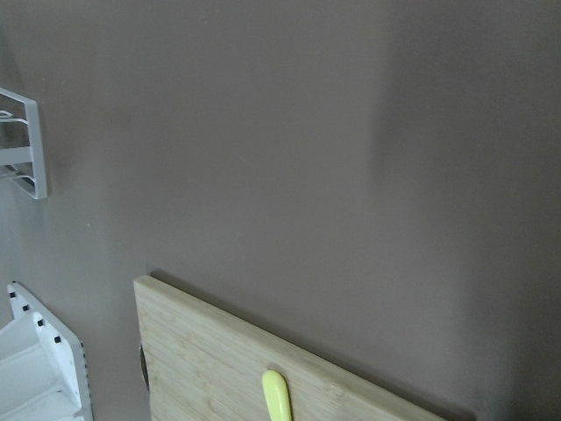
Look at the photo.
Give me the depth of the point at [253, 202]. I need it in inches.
about 12.0 inches
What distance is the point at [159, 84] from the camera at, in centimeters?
about 34.2 centimeters
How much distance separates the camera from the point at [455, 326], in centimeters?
about 22.6 centimeters
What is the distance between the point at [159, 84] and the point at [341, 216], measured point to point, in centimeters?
about 19.7 centimeters
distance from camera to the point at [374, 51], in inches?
about 8.6 inches
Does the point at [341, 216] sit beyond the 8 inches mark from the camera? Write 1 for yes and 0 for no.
1
